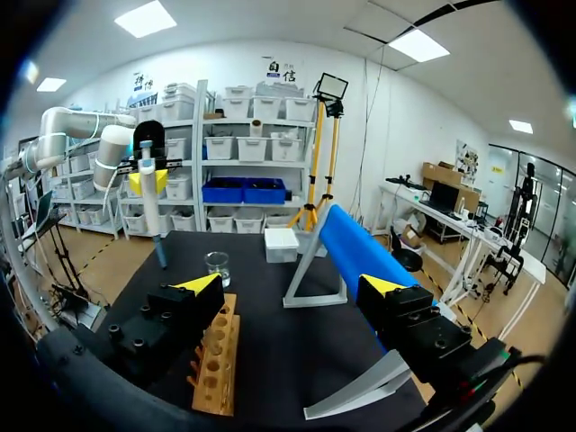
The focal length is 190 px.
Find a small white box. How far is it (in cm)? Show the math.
Location: (250, 148)
Edge pixels: (251, 160), (252, 137)
Apparent size = √((252 - 251)² + (160 - 137)²) = 23 px
True size ≈ 21.4 cm
Distance from the camera = focal length · true size / apparent size = 190 · 21.4 / 23 = 176.8 cm
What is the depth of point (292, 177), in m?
2.420
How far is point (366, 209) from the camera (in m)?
2.747
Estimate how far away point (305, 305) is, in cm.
42.7
